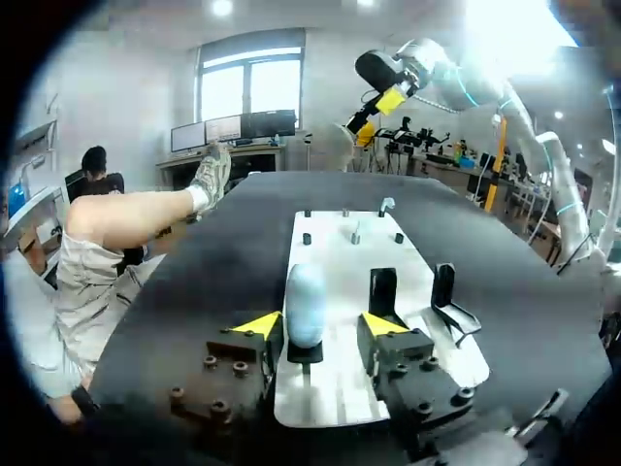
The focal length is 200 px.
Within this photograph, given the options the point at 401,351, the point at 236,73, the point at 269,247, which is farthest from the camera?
the point at 236,73

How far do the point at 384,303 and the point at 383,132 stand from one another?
2.193 meters

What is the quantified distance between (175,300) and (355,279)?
185 mm

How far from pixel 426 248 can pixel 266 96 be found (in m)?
2.925

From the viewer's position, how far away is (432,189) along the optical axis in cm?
53.1

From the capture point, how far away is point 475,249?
0.247 meters

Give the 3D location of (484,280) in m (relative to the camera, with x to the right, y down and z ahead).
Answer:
(0.204, 0.053, 0.188)

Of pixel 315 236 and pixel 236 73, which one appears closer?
pixel 315 236

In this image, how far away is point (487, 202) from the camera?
0.811 metres

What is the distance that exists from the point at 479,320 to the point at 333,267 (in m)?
0.163

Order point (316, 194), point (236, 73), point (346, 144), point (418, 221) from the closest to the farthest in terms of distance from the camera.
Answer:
point (418, 221), point (316, 194), point (346, 144), point (236, 73)

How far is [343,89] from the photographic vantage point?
6.998ft

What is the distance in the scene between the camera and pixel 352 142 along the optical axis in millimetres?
1144

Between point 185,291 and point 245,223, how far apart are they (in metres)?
0.159

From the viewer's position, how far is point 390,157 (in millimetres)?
2121

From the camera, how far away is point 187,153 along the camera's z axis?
6.898ft

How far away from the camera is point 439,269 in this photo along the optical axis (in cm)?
15.0

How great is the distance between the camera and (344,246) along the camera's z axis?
24.5 centimetres

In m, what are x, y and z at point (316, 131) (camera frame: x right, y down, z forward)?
(-0.019, -0.718, 1.253)

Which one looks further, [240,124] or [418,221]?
[240,124]

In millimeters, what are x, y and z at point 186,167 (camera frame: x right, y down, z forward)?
(-1719, -907, 2124)
